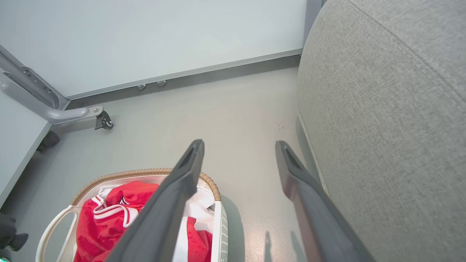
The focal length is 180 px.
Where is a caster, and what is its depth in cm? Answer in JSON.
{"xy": [102, 122], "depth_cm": 65.2}
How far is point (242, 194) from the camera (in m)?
0.449
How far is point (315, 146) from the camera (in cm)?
30.4
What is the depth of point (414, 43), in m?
0.143
